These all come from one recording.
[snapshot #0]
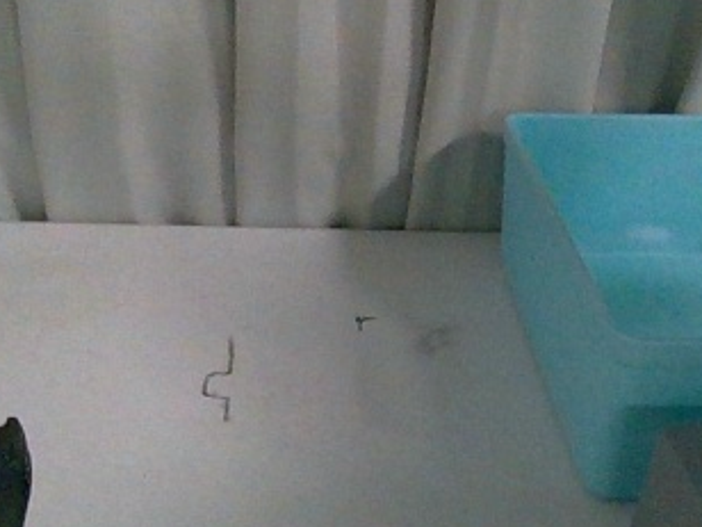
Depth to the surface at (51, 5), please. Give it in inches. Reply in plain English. Roughly 21.1 inches from the viewpoint.
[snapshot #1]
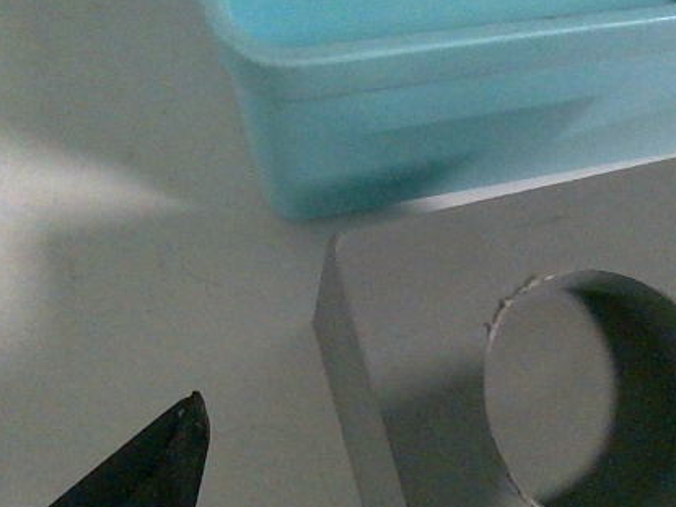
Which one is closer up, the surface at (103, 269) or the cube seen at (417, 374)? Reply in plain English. It's the cube seen at (417, 374).
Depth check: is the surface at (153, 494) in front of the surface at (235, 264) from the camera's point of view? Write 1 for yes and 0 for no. 1
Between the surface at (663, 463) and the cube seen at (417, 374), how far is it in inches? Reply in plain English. Roughly 2.1 inches.
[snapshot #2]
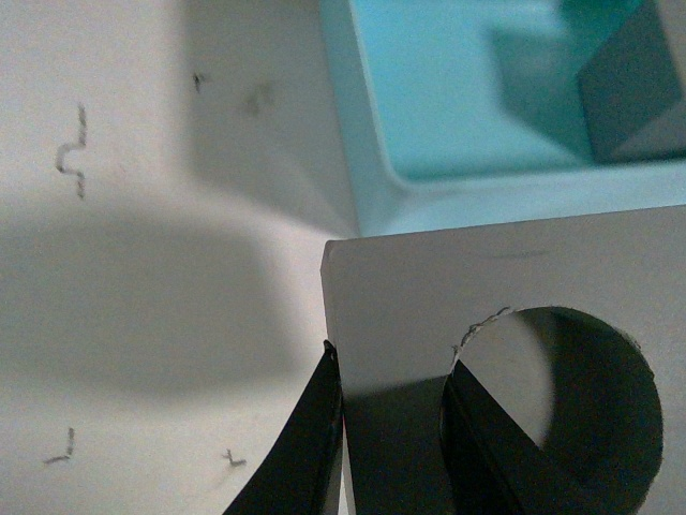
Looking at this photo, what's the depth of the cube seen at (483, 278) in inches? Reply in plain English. About 3.6 inches from the camera.
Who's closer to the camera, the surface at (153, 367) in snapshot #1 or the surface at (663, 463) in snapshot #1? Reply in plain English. Pretty sure it's the surface at (663, 463) in snapshot #1.
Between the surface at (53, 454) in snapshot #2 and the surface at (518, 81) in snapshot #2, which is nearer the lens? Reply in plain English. The surface at (53, 454) in snapshot #2.
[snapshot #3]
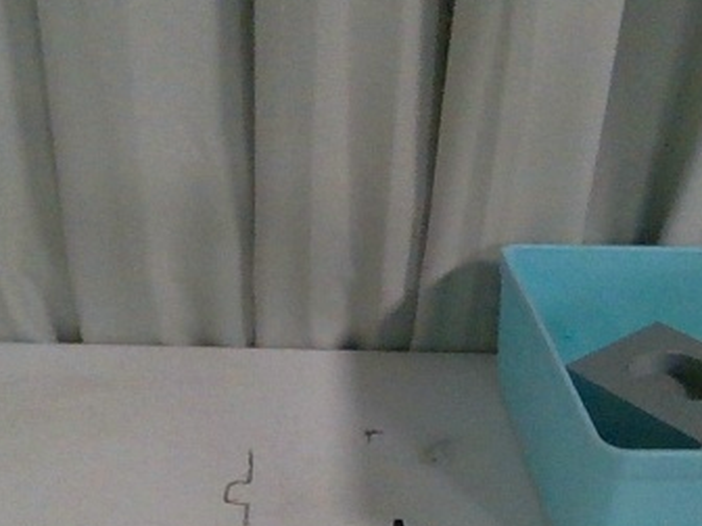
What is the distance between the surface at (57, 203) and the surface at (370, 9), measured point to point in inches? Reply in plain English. I get 9.9 inches.
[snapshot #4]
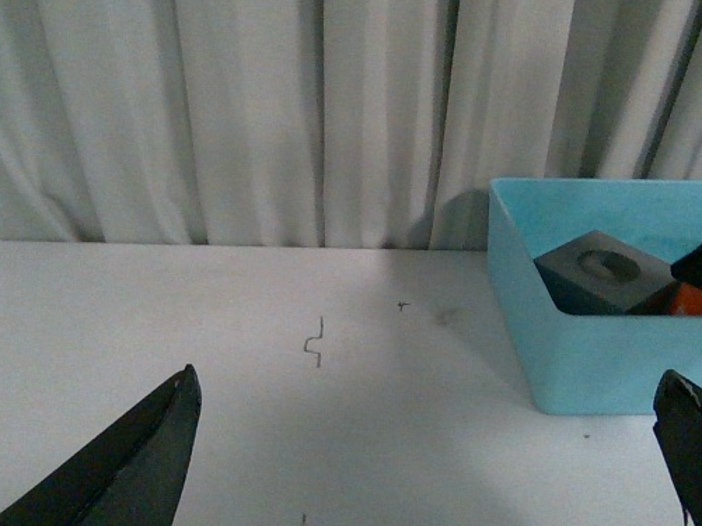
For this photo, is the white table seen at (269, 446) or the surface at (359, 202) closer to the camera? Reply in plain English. The white table seen at (269, 446), I think.
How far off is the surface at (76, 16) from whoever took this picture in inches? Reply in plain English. Maybe 19.7 inches.
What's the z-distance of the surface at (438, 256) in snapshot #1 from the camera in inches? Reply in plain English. Around 4.9 inches.
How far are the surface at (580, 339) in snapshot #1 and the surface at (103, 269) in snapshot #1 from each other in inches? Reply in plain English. Approximately 5.6 inches.
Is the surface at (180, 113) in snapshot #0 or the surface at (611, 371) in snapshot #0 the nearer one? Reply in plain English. The surface at (611, 371) in snapshot #0 is closer.
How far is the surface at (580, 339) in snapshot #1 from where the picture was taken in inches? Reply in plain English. The surface at (580, 339) in snapshot #1 sits about 5.2 inches away.
